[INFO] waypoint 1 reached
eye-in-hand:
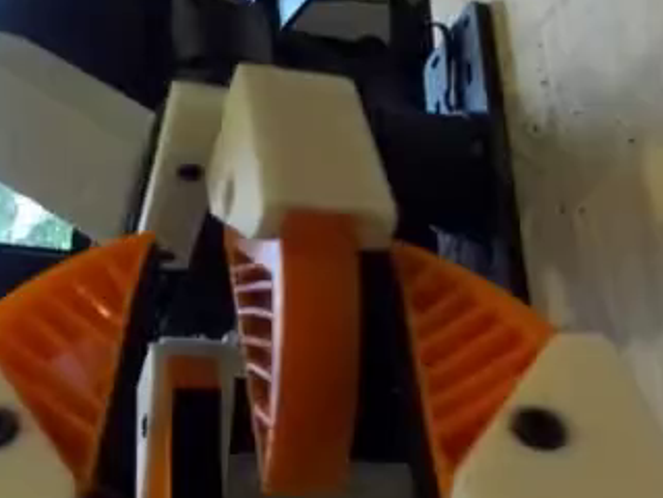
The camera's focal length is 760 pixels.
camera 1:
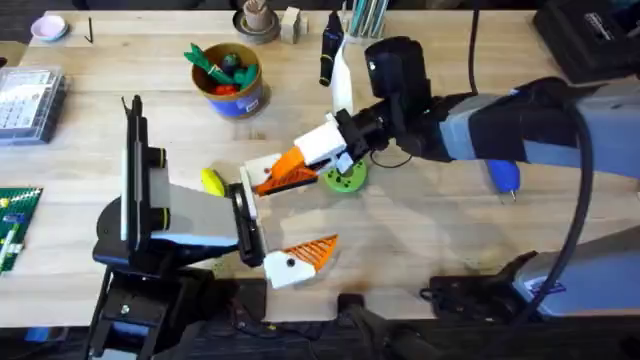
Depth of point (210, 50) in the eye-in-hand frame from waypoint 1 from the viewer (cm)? 29.6 centimeters.
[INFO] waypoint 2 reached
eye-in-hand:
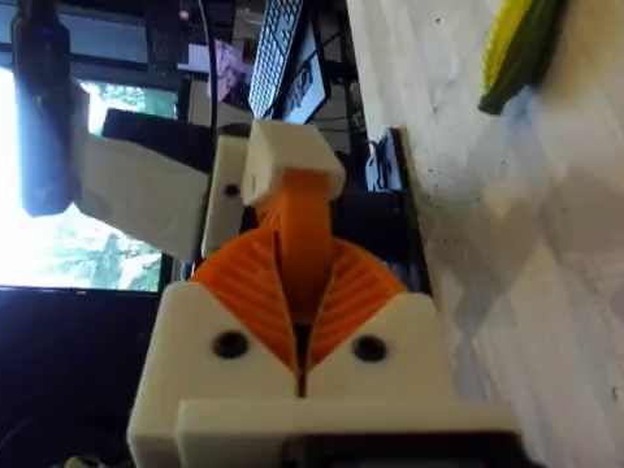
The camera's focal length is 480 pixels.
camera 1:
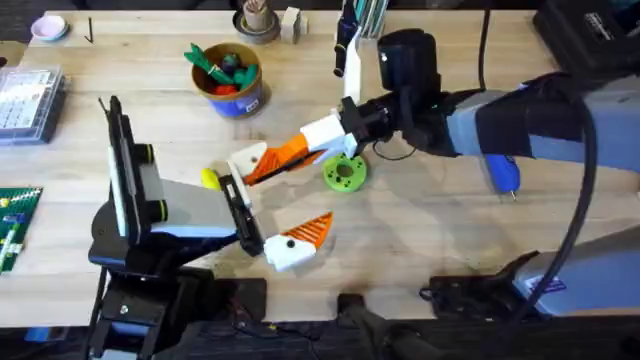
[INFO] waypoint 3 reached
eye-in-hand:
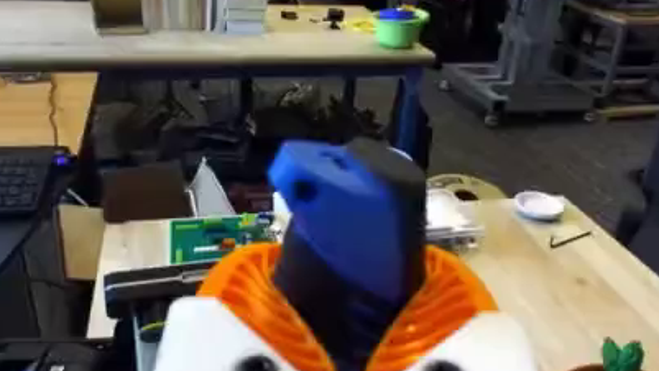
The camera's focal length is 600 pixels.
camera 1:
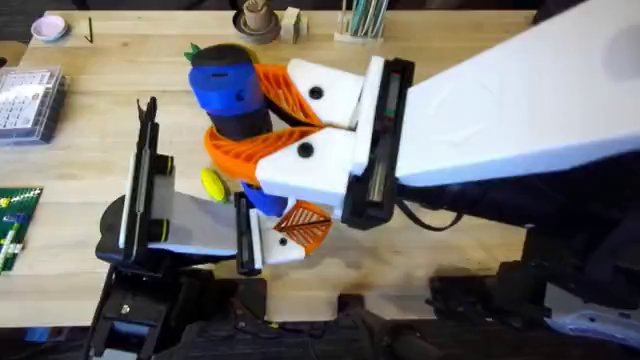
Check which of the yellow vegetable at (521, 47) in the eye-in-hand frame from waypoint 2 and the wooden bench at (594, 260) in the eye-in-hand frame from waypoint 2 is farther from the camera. Probably the yellow vegetable.
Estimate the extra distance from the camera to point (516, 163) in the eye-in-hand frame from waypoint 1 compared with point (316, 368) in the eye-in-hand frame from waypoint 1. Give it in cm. Point (516, 163) in the eye-in-hand frame from waypoint 1 is farther by 27.4 centimeters.
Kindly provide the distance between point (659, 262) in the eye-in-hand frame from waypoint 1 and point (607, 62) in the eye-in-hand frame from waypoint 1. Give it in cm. About 9.7 centimeters.
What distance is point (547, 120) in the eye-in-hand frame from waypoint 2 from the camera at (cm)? I'd say 29.0 centimeters.
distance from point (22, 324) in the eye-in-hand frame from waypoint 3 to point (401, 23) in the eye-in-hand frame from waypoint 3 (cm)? Roughly 153.8 centimeters.
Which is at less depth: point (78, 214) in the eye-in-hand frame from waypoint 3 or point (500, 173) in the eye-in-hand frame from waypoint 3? Going with point (78, 214) in the eye-in-hand frame from waypoint 3.
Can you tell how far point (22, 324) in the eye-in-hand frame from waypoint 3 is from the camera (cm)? 80.0 centimeters, roughly.
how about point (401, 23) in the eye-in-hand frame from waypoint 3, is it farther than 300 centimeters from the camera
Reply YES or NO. NO.
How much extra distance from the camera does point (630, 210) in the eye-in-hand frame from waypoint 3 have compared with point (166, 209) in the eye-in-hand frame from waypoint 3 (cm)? My estimate is 27.1 centimeters.
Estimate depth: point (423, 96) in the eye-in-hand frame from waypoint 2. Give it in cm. I'd estimate 45.0 centimeters.
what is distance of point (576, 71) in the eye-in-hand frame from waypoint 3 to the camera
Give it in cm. Roughly 401.0 centimeters from the viewpoint.
